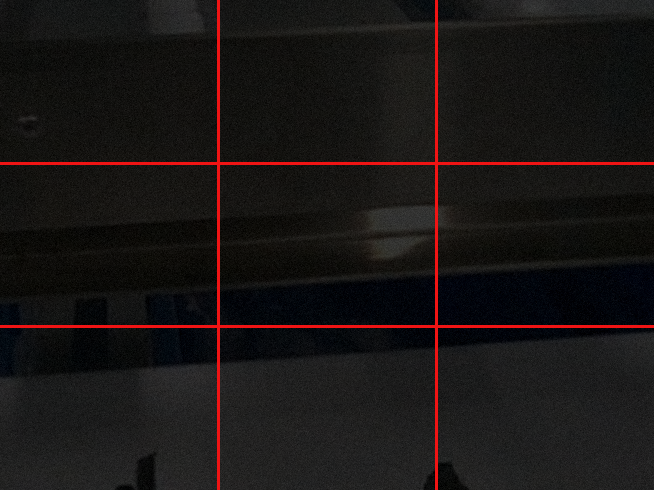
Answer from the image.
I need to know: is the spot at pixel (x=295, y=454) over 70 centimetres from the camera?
No.

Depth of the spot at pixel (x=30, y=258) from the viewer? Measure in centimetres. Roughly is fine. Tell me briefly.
It's about 36 centimetres away.

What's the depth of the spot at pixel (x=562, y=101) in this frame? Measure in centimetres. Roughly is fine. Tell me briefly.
About 35 centimetres from the camera.

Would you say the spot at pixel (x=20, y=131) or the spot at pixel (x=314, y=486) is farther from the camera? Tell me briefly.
The spot at pixel (x=314, y=486) lies farther out.

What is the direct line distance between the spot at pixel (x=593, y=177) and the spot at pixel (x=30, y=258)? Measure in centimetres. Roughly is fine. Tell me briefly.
approx 21 centimetres

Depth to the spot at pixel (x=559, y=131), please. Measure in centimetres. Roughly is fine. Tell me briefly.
The depth is 36 centimetres.

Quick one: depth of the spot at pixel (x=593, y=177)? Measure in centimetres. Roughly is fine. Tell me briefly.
Around 37 centimetres.

